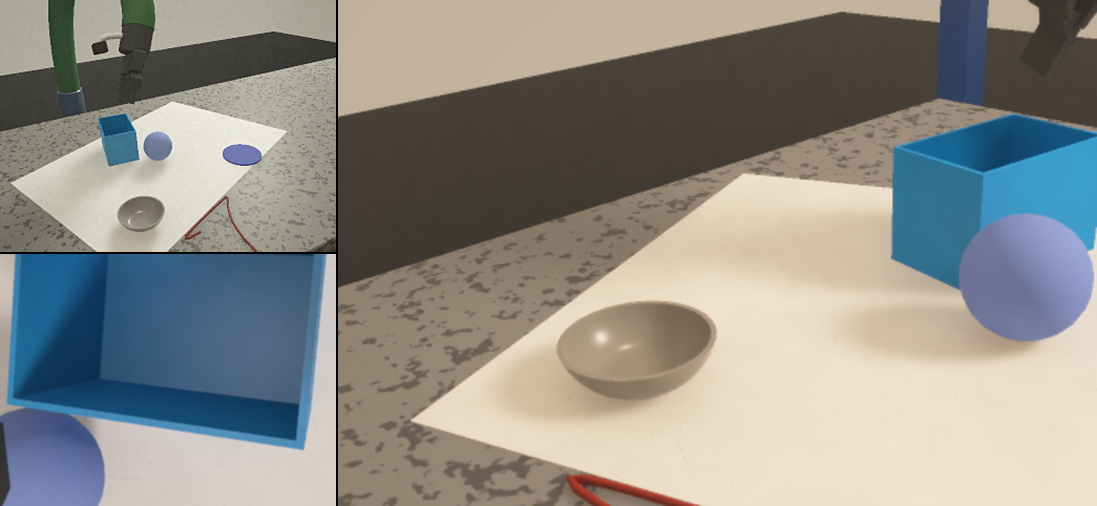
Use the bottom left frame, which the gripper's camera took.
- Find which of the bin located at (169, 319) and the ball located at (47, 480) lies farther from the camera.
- That would be the bin.
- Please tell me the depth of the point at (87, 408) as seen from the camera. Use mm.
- Close to 174 millimeters.
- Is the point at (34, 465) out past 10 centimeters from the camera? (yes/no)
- Yes.
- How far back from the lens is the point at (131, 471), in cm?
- Roughly 25.4 centimeters from the viewpoint.
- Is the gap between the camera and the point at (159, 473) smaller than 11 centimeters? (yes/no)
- No.
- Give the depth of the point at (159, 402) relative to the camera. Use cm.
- Around 19.8 centimeters.
